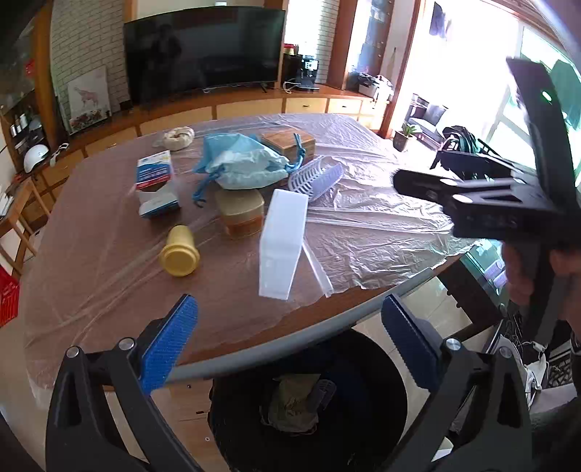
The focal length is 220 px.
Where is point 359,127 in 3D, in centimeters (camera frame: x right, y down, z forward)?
(17.4, -26.7, 48.0)

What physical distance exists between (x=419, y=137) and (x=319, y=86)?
1529 millimetres

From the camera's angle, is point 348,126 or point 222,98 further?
point 222,98

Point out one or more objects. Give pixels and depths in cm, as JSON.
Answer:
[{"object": "brown box", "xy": [291, 143], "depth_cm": 25.6}, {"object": "white box", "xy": [283, 243], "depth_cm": 13.3}, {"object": "beige wad", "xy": [178, 138], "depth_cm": 32.5}, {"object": "blue-white carton", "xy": [156, 181], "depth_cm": 21.1}, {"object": "plastic-covered table", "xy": [363, 225], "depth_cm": 25.8}, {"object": "yellow cup", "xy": [180, 252], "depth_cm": 17.4}]

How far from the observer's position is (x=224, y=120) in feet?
1.413

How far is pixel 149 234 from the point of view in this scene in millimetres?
217

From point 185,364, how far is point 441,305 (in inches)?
55.83

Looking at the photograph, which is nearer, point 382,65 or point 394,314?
point 394,314

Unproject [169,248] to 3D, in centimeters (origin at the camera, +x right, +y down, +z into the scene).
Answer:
(-10.1, 1.0, 17.2)

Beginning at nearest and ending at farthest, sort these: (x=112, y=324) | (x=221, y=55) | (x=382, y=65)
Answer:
1. (x=112, y=324)
2. (x=221, y=55)
3. (x=382, y=65)

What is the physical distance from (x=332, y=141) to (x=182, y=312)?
1.322 feet

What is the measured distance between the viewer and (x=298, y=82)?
5.422 feet

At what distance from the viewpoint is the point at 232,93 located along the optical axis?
1.511m

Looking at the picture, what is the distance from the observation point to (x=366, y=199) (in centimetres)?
29.2

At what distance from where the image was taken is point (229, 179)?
0.647 ft

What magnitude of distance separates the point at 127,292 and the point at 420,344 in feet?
0.757

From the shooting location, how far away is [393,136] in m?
2.415

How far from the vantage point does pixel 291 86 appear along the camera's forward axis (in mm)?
1665
